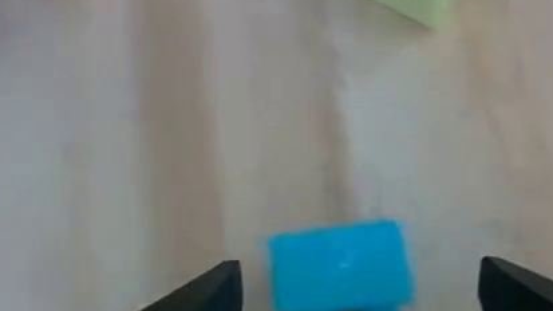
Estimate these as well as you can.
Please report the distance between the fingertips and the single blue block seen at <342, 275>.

10 millimeters

